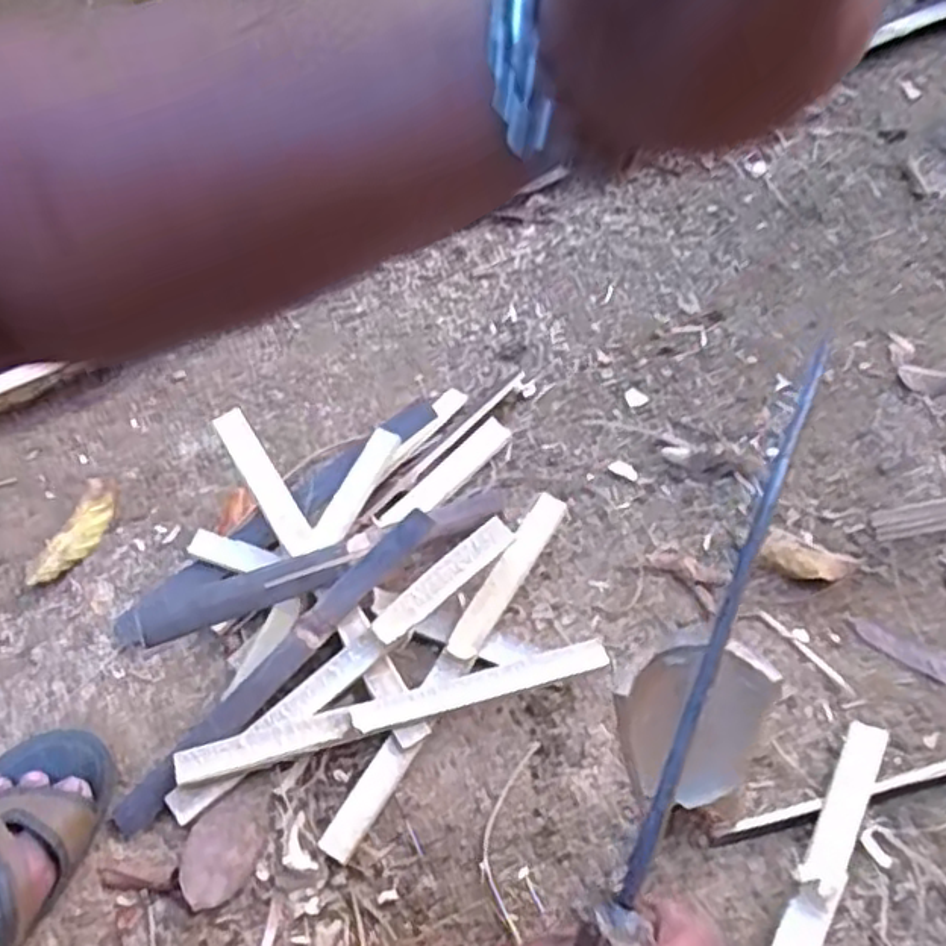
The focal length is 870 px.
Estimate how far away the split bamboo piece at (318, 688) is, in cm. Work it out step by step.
Endpoints: (165, 801), (512, 540)
Real span ~ 32.9 cm
Span in the image = sqrt((512 - 165)**2 + (801 - 540)**2) = 434 px
Distance from the camera = focal length * real span / span in the image = 870 * 32.9 / 434 = 66.0 cm
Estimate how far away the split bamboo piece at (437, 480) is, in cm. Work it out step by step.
Endpoints: (382, 526), (498, 421)
Real span ~ 14.1 cm
Span in the image = sqrt((498 - 382)**2 + (526 - 421)**2) = 156 px
Distance from the camera = focal length * real span / span in the image = 870 * 14.1 / 156 = 78.6 cm
